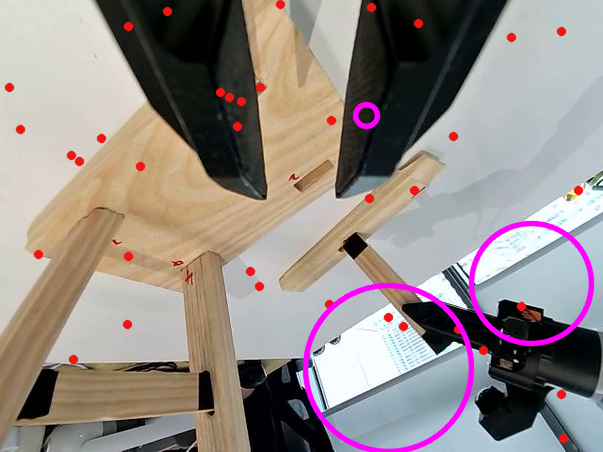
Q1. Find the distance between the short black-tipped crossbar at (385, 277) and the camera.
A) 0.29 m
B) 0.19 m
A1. A

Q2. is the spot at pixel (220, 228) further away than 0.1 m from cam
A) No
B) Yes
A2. B

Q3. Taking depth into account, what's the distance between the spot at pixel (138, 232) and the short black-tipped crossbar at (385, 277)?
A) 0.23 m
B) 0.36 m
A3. A

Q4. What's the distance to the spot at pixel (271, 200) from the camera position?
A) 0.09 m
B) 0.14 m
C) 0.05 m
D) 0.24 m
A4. D

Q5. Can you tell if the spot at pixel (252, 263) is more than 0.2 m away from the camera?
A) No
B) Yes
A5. B

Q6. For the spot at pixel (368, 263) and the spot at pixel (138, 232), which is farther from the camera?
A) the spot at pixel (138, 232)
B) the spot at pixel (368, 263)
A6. B

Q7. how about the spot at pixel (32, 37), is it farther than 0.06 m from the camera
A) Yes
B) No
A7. A

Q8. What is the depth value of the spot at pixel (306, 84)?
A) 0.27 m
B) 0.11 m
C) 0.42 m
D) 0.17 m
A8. D

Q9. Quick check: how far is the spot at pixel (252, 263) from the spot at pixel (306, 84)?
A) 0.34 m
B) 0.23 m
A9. B

